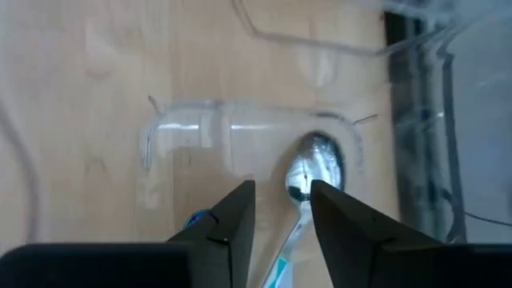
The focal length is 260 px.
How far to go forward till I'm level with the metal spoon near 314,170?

6.1 cm.

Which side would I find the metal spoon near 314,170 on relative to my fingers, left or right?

Right.

